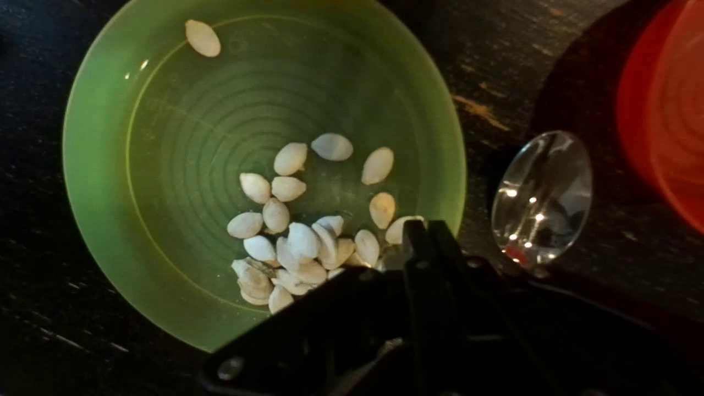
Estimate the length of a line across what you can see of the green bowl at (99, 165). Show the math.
Actual size ≈ 18.6 cm
Edge pixels: (76, 221), (426, 53)
Size in the image = √((426 − 76)² + (221 − 53)²) = 388 px
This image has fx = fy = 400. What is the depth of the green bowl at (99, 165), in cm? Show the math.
Distance = focal length × actual size / size in the image = 400 × 18.6 / 388 = 19.2 cm
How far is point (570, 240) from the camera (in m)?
0.186
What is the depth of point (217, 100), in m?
0.193
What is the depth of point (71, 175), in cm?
19.4
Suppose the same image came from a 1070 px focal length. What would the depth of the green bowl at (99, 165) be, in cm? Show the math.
Distance = focal length × actual size / size in the image = 1070 × 18.6 / 388 = 51.3 cm
